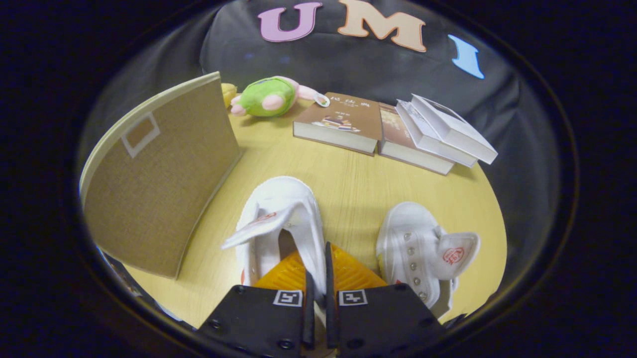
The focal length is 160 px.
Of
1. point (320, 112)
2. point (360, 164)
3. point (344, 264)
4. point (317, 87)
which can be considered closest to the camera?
point (344, 264)

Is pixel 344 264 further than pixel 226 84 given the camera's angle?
No

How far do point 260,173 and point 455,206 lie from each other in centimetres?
35.6

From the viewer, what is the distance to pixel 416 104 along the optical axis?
35.2 centimetres

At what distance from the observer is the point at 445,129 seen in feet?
0.742

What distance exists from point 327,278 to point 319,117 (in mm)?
304

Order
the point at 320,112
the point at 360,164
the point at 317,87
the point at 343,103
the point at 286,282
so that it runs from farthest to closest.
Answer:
the point at 317,87, the point at 343,103, the point at 320,112, the point at 360,164, the point at 286,282

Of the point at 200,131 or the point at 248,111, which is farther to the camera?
the point at 248,111

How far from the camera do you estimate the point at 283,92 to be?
0.284 meters

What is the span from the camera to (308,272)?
3.74 inches

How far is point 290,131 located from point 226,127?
139 millimetres

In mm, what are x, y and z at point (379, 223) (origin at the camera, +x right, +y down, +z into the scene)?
(79, 60, 205)

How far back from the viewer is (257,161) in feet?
0.825

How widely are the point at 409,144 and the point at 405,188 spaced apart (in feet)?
0.328

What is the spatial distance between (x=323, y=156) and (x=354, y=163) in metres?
0.055

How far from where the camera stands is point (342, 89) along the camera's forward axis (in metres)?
0.563

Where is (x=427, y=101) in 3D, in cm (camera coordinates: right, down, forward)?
(29.4, -26.7, 32.6)

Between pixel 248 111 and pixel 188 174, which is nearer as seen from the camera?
pixel 188 174

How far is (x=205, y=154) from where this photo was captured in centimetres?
17.4

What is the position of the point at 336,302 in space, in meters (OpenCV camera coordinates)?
(0.007, 0.068, 0.062)

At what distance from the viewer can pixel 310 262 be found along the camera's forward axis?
4.00 inches

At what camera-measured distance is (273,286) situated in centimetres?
7.8

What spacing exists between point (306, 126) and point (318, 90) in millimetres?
452
